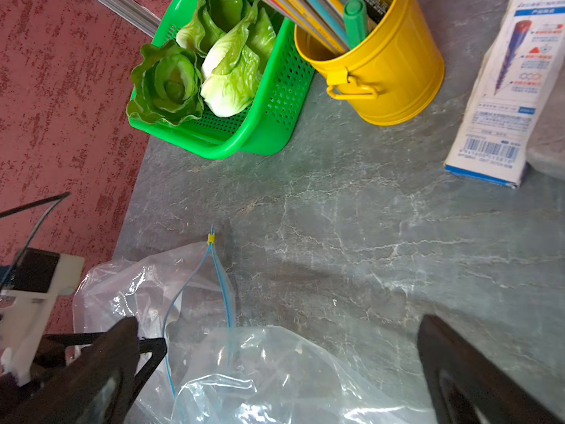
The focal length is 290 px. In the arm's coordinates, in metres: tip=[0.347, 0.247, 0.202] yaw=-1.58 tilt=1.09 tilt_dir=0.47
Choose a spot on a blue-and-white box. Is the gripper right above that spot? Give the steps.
Blue-and-white box: pixel (523, 53)
Going straight down, the gripper lands at: (438, 329)
Gap right in the picture ~ 0.104 m
Gap up in the picture ~ 0.177 m
Picture right, in the arm's axes = (cos(yaw), sin(yaw)) = (cos(-1.58), sin(-1.58)) = (-0.009, -1.000)
Picture up, in the arm's axes = (-sin(yaw), cos(yaw)) = (1.000, -0.009)
Move = gap right * picture right + gap up * picture up = 0.104 * (-0.009, -1.000) + 0.177 * (1.000, -0.009) = (0.176, -0.106) m
New position = tip + move = (0.347, 0.247) + (0.176, -0.106) = (0.523, 0.141) m
Distance to move = sqrt(0.176**2 + (-0.106)**2) = 0.205 m
Lined up (within 0.02 m)? 0.205 >= 0.02, so no
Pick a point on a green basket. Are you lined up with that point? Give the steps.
Green basket: pixel (267, 128)
Going straight down, the gripper lands at: (438, 329)
Gap right in the picture ~ -0.121 m
Gap up in the picture ~ 0.190 m
Picture right, in the arm's axes = (cos(yaw), sin(yaw)) = (cos(-1.58), sin(-1.58)) = (-0.009, -1.000)
Picture up, in the arm's axes = (-sin(yaw), cos(yaw)) = (1.000, -0.009)
Move = gap right * picture right + gap up * picture up = -0.121 * (-0.009, -1.000) + 0.190 * (1.000, -0.009) = (0.191, 0.119) m
New position = tip + move = (0.347, 0.247) + (0.191, 0.119) = (0.538, 0.366) m
Distance to move = sqrt(0.191**2 + 0.119**2) = 0.225 m
Lined up (within 0.02 m)? 0.225 >= 0.02, so no
